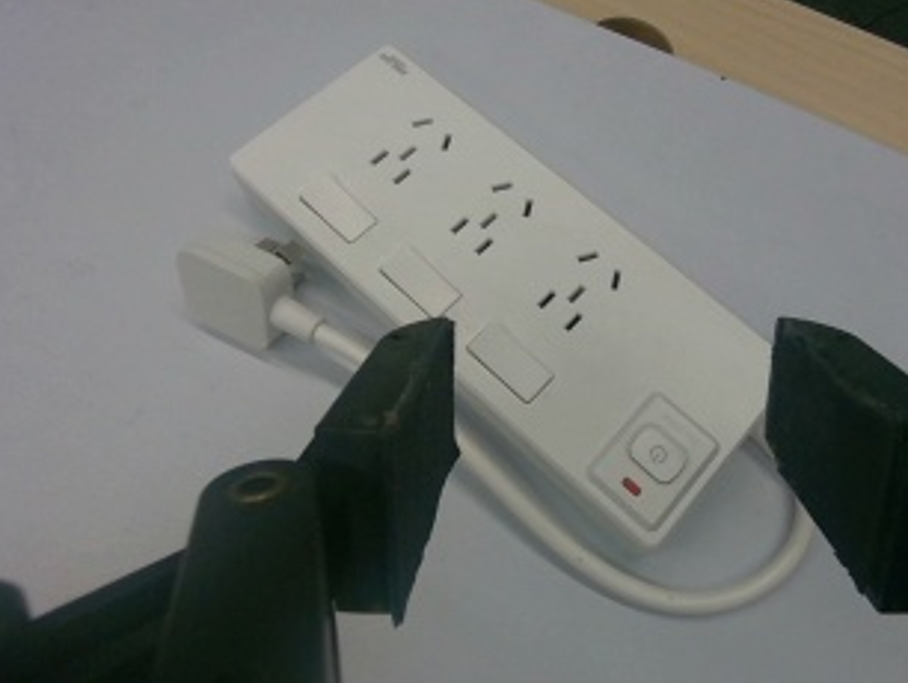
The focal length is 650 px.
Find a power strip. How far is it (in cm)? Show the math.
Location: (520, 286)
Opposite edges: (312, 100), (722, 461)
Span in pixels = sqrt((722 - 312)^2 + (461 - 100)^2) = 546 px
True span ≈ 21.0 cm
Distance from the camera = focal length * true span / span in pixels = 650 * 21.0 / 546 = 25.0 cm
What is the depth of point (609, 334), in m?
0.229
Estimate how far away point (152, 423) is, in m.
0.231
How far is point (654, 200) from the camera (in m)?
0.282
